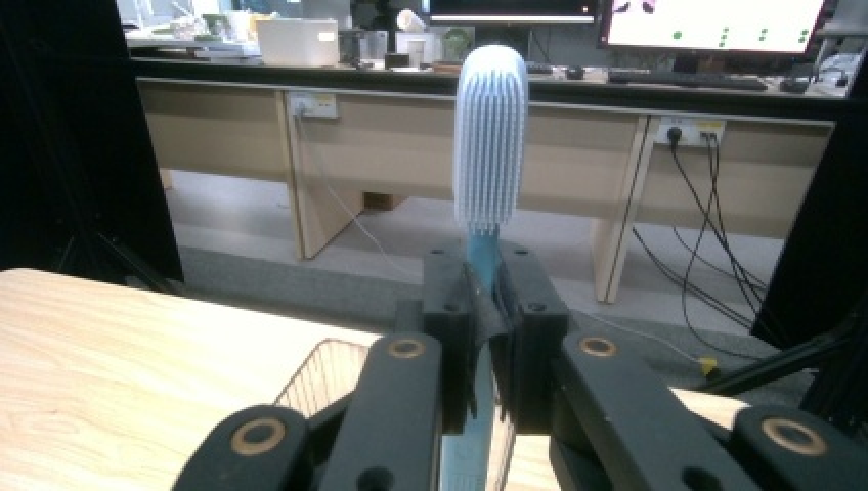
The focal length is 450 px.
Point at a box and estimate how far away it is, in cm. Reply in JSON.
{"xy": [297, 39], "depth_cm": 137.4}
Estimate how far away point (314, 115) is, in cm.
147.9
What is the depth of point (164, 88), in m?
1.561
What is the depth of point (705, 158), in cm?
126.6
